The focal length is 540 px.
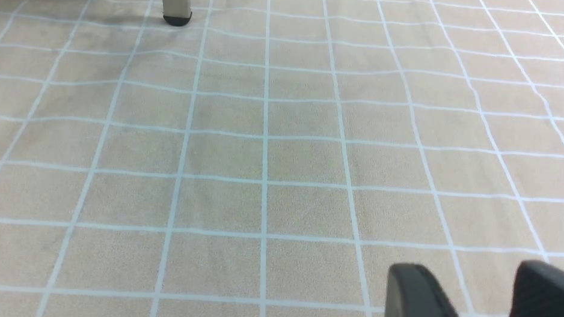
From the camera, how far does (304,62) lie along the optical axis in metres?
0.404

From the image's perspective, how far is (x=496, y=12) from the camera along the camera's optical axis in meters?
0.486

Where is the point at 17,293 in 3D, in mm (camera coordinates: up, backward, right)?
(-62, -242, -121)

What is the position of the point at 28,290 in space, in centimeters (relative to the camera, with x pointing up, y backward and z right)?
(-6.1, -24.3, -11.7)

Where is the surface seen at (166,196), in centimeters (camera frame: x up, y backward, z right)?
(-2.1, -29.4, -6.3)

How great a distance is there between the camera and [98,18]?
42.5 centimetres

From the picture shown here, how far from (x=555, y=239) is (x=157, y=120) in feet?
0.775

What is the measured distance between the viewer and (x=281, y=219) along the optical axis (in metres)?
0.291

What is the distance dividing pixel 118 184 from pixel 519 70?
30.4cm

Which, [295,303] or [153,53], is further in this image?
[153,53]

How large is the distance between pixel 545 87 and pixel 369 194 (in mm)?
184

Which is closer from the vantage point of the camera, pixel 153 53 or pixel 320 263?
pixel 320 263

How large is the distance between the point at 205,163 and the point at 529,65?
26.6 centimetres

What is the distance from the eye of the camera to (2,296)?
0.240m

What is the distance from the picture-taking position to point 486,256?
287mm

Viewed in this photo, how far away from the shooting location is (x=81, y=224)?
0.901 ft

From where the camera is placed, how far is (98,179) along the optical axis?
29.9cm

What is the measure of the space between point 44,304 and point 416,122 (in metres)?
0.248

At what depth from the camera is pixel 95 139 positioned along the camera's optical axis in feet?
1.057

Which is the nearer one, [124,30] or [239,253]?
[239,253]

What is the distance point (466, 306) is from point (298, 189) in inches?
4.10
